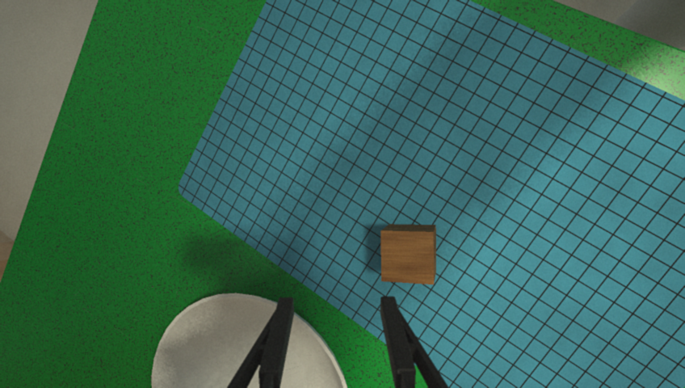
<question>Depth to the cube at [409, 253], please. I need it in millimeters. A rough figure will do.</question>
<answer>Maybe 275 millimetres.</answer>
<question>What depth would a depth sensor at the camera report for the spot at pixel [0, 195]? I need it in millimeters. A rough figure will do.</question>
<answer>1509 millimetres, roughly.</answer>
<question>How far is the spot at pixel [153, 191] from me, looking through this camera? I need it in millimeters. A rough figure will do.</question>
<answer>Roughly 386 millimetres.</answer>
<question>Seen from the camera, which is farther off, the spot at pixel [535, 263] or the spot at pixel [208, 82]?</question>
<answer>It's the spot at pixel [208, 82].</answer>
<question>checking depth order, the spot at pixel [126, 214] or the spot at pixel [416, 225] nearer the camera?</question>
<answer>Looks like the spot at pixel [416, 225].</answer>
